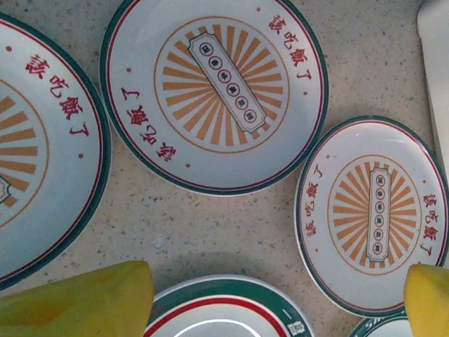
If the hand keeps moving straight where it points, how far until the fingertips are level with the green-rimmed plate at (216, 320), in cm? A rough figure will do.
11 centimetres more.
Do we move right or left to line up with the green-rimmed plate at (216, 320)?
From what I can see, left.
